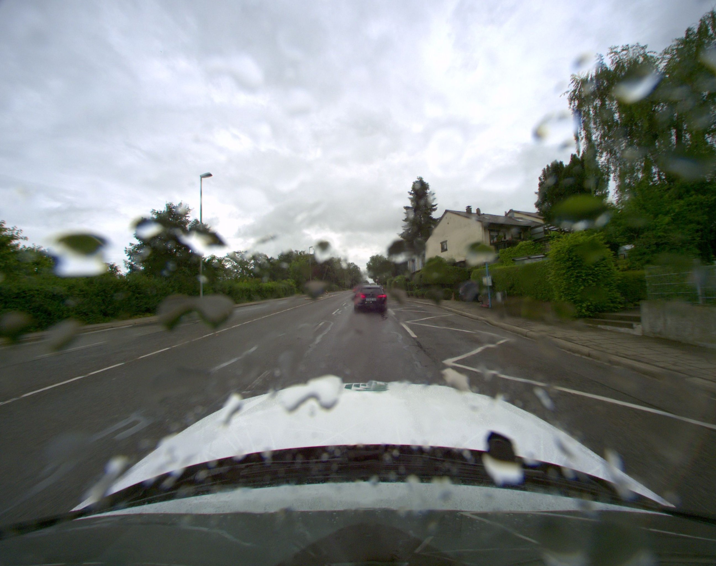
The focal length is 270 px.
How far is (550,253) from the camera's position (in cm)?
883

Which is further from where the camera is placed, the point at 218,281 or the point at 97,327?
the point at 218,281

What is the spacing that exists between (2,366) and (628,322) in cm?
1446

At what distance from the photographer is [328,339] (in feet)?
24.5

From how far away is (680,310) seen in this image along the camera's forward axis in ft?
18.3

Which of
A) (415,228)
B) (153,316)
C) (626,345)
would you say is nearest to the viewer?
(626,345)

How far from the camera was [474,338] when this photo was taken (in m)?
7.21

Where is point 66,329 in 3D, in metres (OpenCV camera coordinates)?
(-13.31, 2.13, 12.03)

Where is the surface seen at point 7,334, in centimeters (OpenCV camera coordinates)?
(-1439, 211, 1084)

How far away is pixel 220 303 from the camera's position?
81.0 feet

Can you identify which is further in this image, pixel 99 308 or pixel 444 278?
pixel 444 278

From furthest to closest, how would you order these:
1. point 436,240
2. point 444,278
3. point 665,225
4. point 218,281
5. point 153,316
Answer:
point 436,240
point 218,281
point 444,278
point 153,316
point 665,225

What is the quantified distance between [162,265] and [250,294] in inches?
509

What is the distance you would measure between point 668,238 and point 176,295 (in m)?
25.5

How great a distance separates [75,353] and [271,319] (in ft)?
20.1

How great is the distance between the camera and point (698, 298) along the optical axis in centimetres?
537

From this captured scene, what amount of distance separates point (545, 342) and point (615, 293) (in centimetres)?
342

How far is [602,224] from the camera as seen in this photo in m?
11.7

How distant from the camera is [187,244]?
19.8 m

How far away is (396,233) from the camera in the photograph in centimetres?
4393

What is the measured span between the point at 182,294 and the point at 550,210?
2946cm

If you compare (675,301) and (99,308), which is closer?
(675,301)

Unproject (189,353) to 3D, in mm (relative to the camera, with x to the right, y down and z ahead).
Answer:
(-4022, 1660, 6211)
